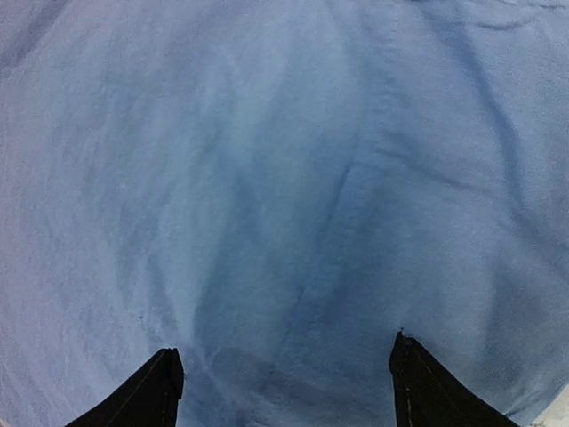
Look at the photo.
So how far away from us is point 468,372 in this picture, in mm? About 98 mm
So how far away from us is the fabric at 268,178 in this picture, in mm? About 109 mm
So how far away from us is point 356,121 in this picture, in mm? About 101 mm
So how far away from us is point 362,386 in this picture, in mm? About 107 mm
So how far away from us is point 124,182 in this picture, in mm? About 123 mm
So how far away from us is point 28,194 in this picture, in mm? About 139 mm
